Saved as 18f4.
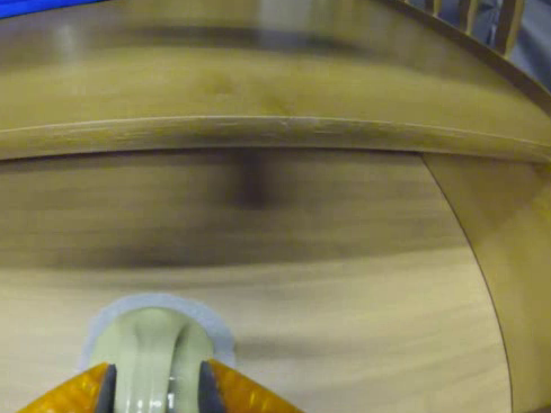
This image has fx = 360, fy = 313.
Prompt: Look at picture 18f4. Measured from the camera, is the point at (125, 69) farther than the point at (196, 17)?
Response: no

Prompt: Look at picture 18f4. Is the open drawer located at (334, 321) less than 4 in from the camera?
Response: no

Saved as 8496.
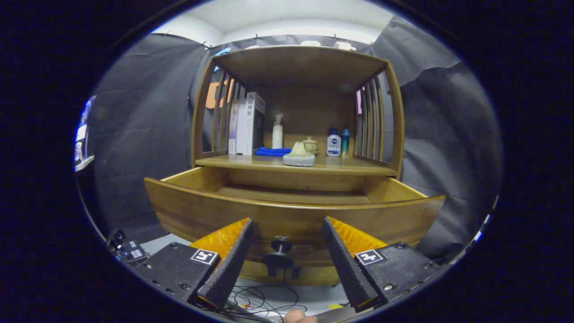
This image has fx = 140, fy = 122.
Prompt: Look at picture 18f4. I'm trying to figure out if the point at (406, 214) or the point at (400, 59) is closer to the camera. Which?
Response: point at (400, 59)

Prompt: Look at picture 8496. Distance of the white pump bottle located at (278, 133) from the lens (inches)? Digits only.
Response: 23.9

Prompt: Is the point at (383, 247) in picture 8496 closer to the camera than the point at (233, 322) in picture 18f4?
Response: yes

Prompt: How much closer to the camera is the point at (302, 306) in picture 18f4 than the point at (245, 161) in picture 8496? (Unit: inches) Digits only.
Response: 6.4

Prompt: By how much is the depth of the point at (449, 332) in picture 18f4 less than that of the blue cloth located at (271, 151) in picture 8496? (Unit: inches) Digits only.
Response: 12.5

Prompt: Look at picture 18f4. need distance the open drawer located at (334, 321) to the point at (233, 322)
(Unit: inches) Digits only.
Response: 2.2

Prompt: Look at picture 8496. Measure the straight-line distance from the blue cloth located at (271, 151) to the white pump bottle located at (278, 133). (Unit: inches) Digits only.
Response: 5.3

